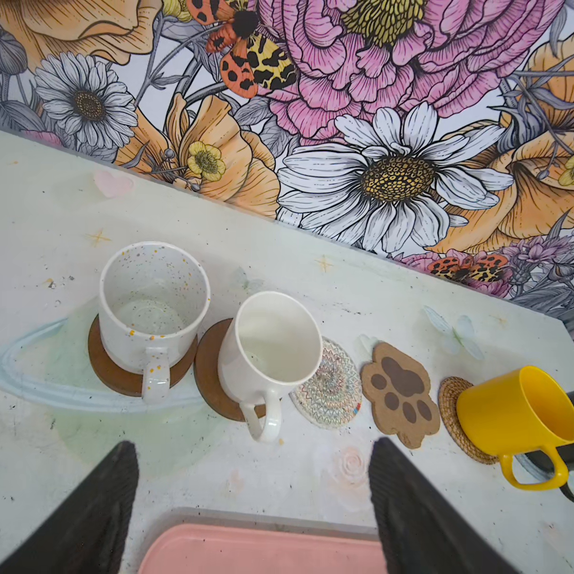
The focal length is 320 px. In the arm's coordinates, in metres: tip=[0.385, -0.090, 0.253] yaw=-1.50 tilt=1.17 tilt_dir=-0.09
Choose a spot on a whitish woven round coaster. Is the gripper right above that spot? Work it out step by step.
Whitish woven round coaster: pixel (326, 397)
Spot straight below the gripper: (152, 524)
Gap right in the picture ≈ 0.179 m
Gap up in the picture ≈ 0.116 m
Picture right, in the arm's axes = (cos(yaw), sin(yaw)) = (cos(-1.50), sin(-1.50)) = (0.071, -0.997)
Picture up, in the arm's axes = (-sin(yaw), cos(yaw)) = (0.997, 0.071)
Move = gap right * picture right + gap up * picture up = 0.179 * (0.071, -0.997) + 0.116 * (0.997, 0.071) = (0.128, -0.170) m
Target = tip + move = (0.385, -0.090) + (0.128, -0.170) = (0.513, -0.260) m
Distance to move = sqrt(0.128^2 + (-0.170)^2) = 0.213 m
Lined up (within 0.02 m)? 0.213 >= 0.02, so no
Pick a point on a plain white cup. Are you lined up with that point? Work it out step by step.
Plain white cup: pixel (284, 357)
Spot straight below the gripper: (152, 524)
Gap right in the picture ≈ 0.098 m
Gap up in the picture ≈ 0.126 m
Picture right, in the arm's axes = (cos(yaw), sin(yaw)) = (cos(-1.50), sin(-1.50)) = (0.071, -0.997)
Picture up, in the arm's axes = (-sin(yaw), cos(yaw)) = (0.997, 0.071)
Move = gap right * picture right + gap up * picture up = 0.098 * (0.071, -0.997) + 0.126 * (0.997, 0.071) = (0.133, -0.089) m
Target = tip + move = (0.385, -0.090) + (0.133, -0.089) = (0.518, -0.179) m
Distance to move = sqrt(0.133^2 + (-0.089)^2) = 0.160 m
Lined up (within 0.02 m)? 0.160 >= 0.02, so no
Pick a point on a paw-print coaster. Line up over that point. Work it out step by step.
Paw-print coaster: pixel (396, 379)
Spot straight below the gripper: (152, 524)
Gap right in the picture ≈ 0.291 m
Gap up in the picture ≈ 0.151 m
Picture right, in the arm's axes = (cos(yaw), sin(yaw)) = (cos(-1.50), sin(-1.50)) = (0.071, -0.997)
Picture up, in the arm's axes = (-sin(yaw), cos(yaw)) = (0.997, 0.071)
Move = gap right * picture right + gap up * picture up = 0.291 * (0.071, -0.997) + 0.151 * (0.997, 0.071) = (0.171, -0.279) m
Target = tip + move = (0.385, -0.090) + (0.171, -0.279) = (0.556, -0.369) m
Distance to move = sqrt(0.171^2 + (-0.279)^2) = 0.327 m
Lined up to begin with (within 0.02 m)? 0.327 >= 0.02, so no
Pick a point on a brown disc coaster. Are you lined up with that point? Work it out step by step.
Brown disc coaster: pixel (119, 379)
Spot straight below the gripper: (152, 524)
Gap right in the picture ≈ -0.052 m
Gap up in the picture ≈ 0.105 m
Picture right, in the arm's axes = (cos(yaw), sin(yaw)) = (cos(-1.50), sin(-1.50)) = (0.071, -0.997)
Picture up, in the arm's axes = (-sin(yaw), cos(yaw)) = (0.997, 0.071)
Move = gap right * picture right + gap up * picture up = -0.052 * (0.071, -0.997) + 0.105 * (0.997, 0.071) = (0.101, 0.059) m
Target = tip + move = (0.385, -0.090) + (0.101, 0.059) = (0.486, -0.031) m
Distance to move = sqrt(0.101^2 + 0.059^2) = 0.117 m
Lined up (within 0.02 m)? 0.117 >= 0.02, so no
